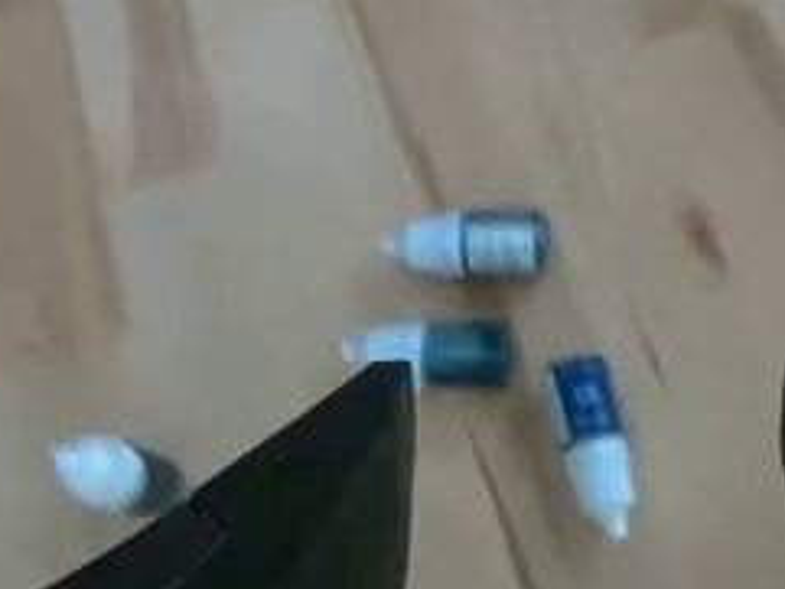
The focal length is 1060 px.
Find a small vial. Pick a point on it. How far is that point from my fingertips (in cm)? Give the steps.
Where the fingertips would meet: at (621, 418), depth ≈ 10.9 cm
Small vial: at (578, 375), depth ≈ 28.3 cm
Forward = object depth - fingertip depth = 28.3 - 10.9 = 17.4 cm
Right of the fingertips ≈ 0.5 cm
Down from the fingertips ≈ 1.8 cm
Total distance = √(forward² + right² + down²) = √(17.4² + 0.5² + 1.8²) = 17.5 cm
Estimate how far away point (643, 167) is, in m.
0.324
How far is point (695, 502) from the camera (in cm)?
28.5
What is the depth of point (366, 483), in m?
0.080
